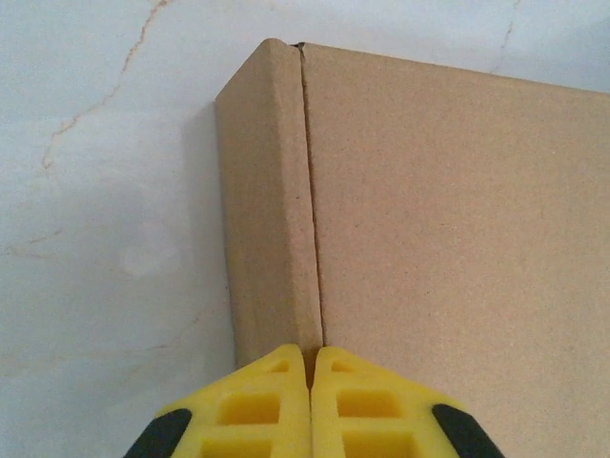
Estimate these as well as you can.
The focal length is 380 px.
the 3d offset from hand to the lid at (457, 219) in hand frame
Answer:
Right: 1.8 inches, up: 1.0 inches and forward: 1.4 inches
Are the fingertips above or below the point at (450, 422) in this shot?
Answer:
Above
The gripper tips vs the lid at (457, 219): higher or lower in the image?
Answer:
Lower
